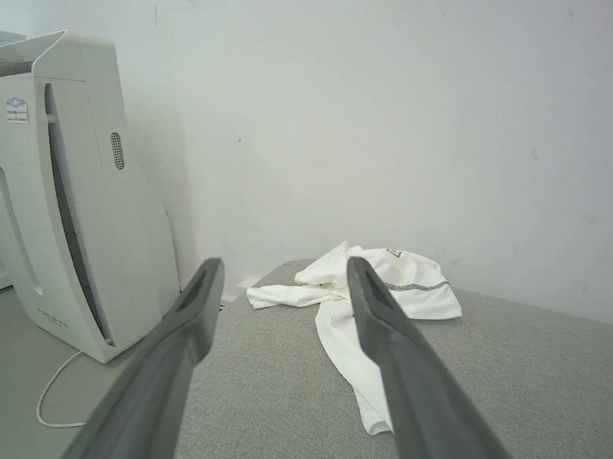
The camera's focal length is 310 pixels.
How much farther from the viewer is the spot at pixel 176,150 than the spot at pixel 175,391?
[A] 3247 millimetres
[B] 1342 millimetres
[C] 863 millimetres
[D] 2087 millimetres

[C] 863 millimetres

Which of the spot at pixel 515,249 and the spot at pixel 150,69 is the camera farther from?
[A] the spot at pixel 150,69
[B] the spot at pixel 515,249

[A] the spot at pixel 150,69

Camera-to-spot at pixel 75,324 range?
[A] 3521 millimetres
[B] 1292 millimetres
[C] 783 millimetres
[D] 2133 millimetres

[C] 783 millimetres

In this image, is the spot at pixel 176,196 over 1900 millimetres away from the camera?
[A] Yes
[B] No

[B] No

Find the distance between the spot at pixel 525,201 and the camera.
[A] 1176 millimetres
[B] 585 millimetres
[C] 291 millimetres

[B] 585 millimetres

